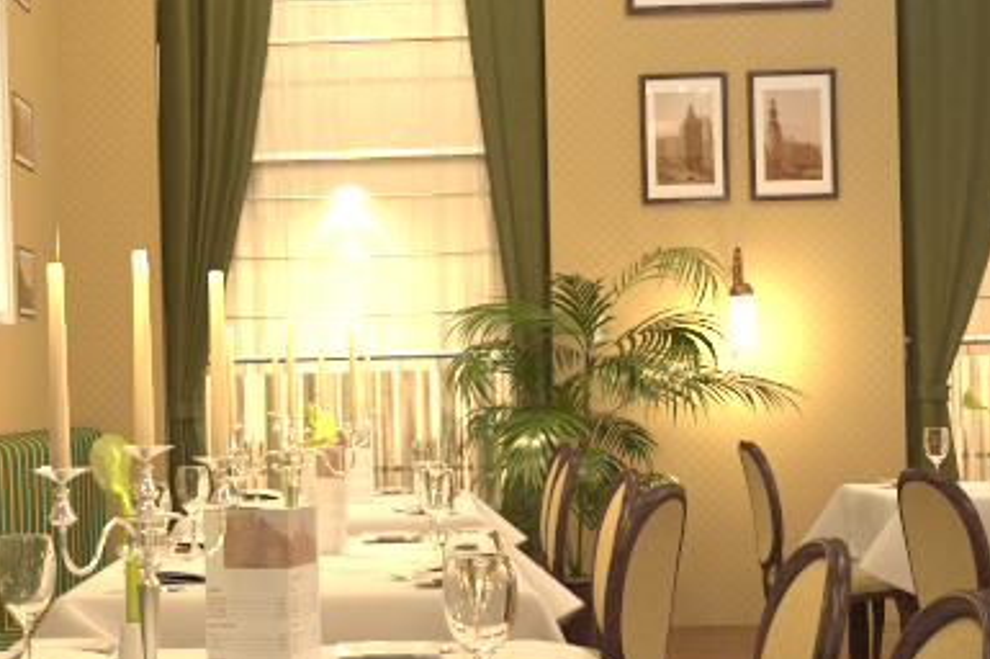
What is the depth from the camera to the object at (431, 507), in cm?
585.1
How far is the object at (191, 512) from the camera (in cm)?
595.0
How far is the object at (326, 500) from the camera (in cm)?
582.7
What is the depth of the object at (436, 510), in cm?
537.4
